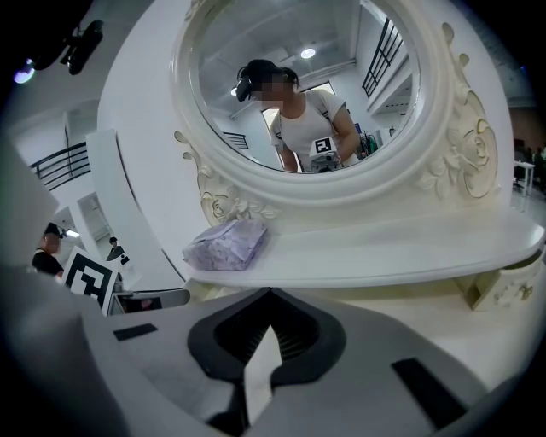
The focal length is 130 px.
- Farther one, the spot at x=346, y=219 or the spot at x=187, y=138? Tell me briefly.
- The spot at x=187, y=138 lies farther out.
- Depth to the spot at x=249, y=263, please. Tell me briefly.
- About 21.0 centimetres.
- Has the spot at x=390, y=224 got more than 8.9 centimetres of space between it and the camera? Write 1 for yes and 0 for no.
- 1
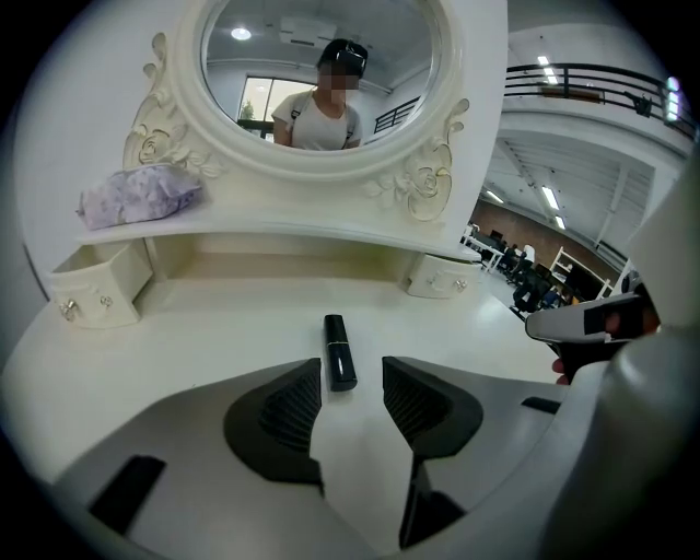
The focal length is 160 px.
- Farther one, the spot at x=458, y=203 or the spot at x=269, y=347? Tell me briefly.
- The spot at x=458, y=203 lies farther out.
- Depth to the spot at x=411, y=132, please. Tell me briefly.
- About 23.0 centimetres.
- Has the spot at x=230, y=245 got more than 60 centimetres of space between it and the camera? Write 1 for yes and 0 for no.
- 0
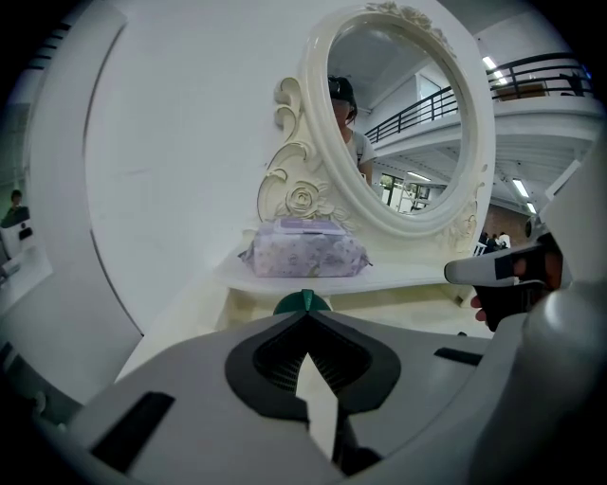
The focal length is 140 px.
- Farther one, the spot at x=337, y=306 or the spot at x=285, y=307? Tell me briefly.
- The spot at x=337, y=306 lies farther out.
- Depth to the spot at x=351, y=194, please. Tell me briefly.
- About 25.3 centimetres.
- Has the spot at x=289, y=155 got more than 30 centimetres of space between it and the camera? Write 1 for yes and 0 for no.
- 0
